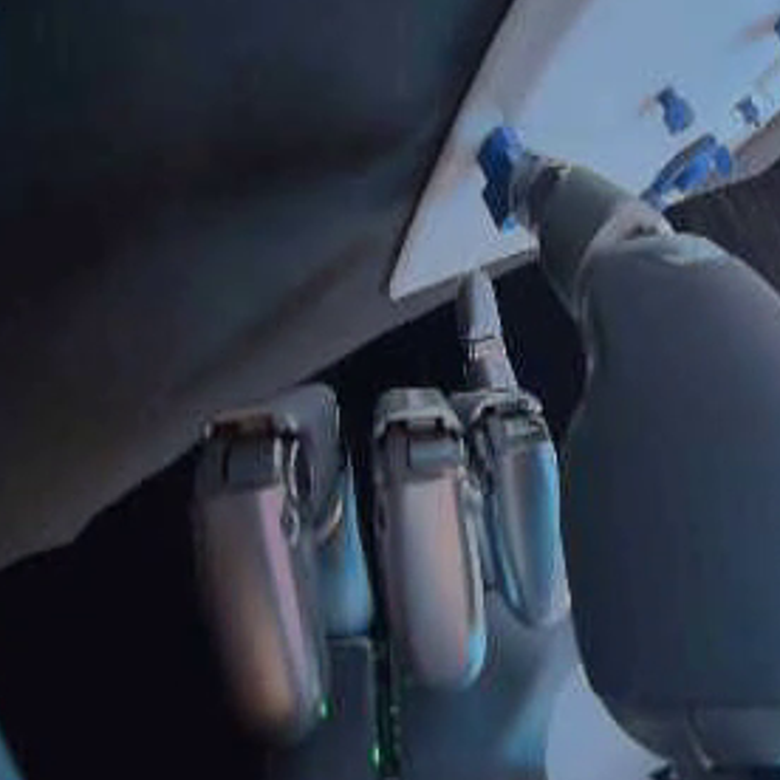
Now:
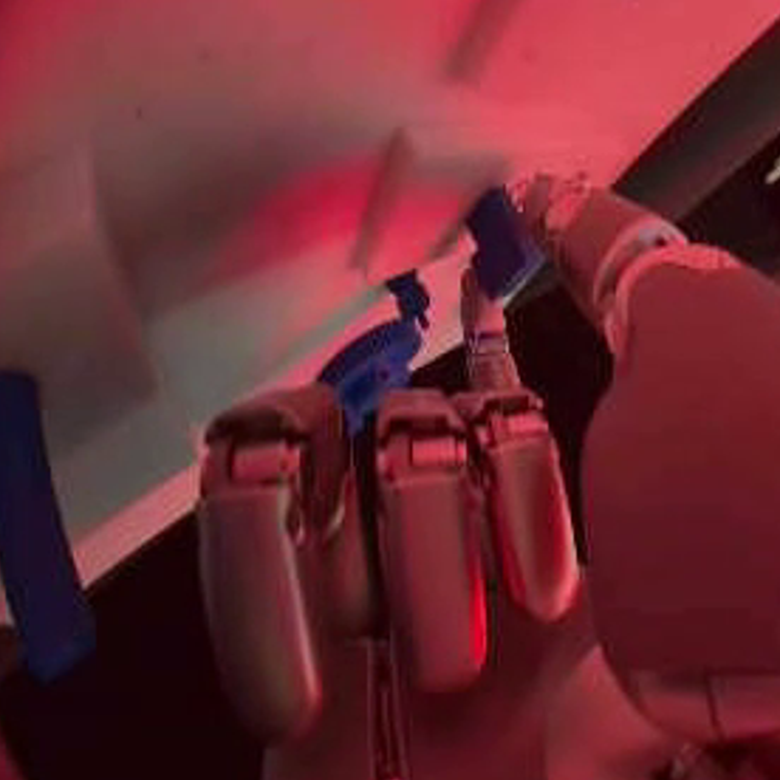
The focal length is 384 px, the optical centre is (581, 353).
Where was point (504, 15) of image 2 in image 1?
out of view
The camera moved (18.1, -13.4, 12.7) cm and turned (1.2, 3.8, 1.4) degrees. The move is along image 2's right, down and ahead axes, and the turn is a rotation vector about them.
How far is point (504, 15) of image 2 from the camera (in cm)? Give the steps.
Match in image 1: out of view, so can't triangulate
Depth by eye ~ 6.4 cm
